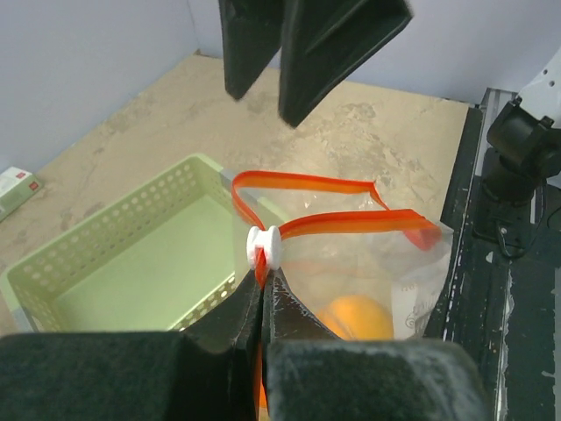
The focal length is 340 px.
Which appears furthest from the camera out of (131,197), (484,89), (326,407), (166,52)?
(166,52)

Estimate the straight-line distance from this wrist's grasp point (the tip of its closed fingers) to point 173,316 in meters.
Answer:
0.331

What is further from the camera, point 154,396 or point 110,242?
point 110,242

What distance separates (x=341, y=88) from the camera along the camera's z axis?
753 mm

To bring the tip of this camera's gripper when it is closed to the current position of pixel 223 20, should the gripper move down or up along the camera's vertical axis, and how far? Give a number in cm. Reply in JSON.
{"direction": "up", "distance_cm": 14.3}

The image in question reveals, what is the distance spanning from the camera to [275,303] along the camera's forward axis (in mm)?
98

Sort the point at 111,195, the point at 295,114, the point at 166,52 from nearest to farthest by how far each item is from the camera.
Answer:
1. the point at 295,114
2. the point at 111,195
3. the point at 166,52

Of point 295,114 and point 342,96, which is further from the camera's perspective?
point 342,96

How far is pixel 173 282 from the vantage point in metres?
0.463

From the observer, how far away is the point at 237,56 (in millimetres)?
218

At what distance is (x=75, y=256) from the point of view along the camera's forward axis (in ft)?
1.476

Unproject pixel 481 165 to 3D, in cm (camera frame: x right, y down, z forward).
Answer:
(33.2, -8.1, 57.1)

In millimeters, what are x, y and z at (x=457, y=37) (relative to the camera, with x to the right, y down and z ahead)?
(328, -336, 643)

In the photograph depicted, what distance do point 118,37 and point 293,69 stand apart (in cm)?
72.7

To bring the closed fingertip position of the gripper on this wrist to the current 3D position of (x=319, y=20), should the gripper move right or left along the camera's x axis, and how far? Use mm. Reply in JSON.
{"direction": "right", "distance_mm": 24}

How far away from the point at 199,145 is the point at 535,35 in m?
0.633

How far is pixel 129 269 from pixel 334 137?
0.419 meters

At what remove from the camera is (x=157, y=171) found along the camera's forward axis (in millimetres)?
618

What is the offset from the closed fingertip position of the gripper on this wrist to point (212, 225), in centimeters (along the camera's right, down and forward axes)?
(-10.3, -0.6, 37.5)

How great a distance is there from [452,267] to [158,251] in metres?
0.412

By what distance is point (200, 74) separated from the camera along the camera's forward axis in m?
0.836

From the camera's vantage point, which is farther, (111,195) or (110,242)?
(111,195)

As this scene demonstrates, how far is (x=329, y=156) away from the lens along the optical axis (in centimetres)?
61.0

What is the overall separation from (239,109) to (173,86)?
20.7 cm

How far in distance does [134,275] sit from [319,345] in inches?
19.54

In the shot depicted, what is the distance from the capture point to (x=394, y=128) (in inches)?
25.53

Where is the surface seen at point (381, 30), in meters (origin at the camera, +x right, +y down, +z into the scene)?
(0.049, -0.092, 0.170)
